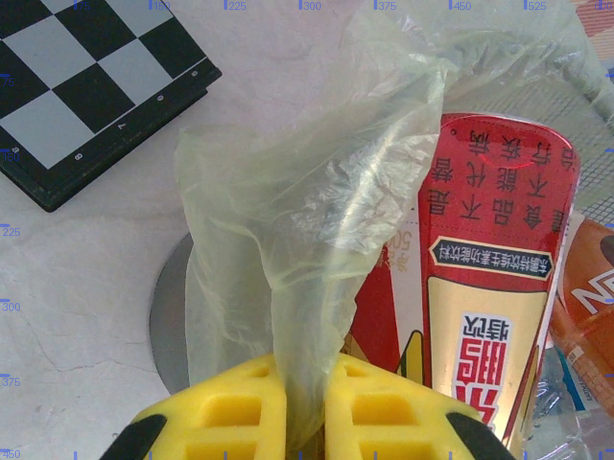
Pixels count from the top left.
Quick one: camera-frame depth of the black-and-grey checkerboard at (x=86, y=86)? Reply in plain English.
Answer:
That's 276 millimeters.
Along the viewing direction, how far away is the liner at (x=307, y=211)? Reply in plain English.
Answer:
I'd estimate 82 millimeters.
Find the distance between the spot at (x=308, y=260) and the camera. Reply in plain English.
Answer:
It's 79 millimeters away.
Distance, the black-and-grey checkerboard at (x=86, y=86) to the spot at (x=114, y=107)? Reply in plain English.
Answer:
23 millimeters or so.
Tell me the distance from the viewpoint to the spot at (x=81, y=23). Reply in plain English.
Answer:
That's 278 millimeters.
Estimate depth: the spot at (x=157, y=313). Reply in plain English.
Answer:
The camera is 324 millimeters from the spot at (x=157, y=313).
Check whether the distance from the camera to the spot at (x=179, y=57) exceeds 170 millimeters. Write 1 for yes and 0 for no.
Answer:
1
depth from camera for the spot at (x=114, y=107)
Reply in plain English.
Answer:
Its depth is about 285 millimeters.
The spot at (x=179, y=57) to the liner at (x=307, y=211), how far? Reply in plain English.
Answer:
Roughly 292 millimeters.
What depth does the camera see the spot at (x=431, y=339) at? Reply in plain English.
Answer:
Close to 100 millimeters.
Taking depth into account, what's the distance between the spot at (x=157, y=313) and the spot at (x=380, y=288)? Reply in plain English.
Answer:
Just about 271 millimeters.
